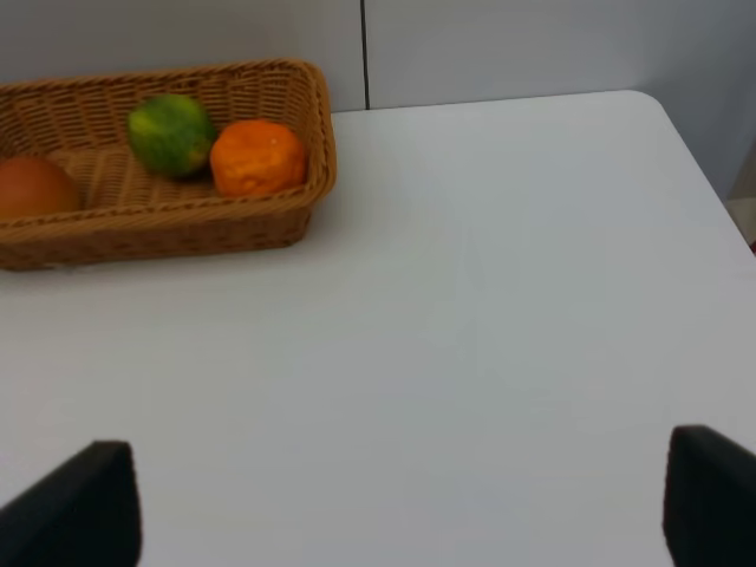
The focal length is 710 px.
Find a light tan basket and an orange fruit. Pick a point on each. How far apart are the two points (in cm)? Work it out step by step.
Light tan basket: pixel (137, 215), depth ≈ 47.9 cm
Orange fruit: pixel (258, 158), depth ≈ 51.7 cm
Gap in the image plane ≈ 8.7 cm
Depth gap = 51.7 − 47.9 = 3.8 cm
Total distance = √(gap in the image plane² + depth gap²) = √(8.7² + 3.8²) = 9.5 cm
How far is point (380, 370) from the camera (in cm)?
46.0
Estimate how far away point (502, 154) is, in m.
0.607
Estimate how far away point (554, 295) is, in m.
0.496
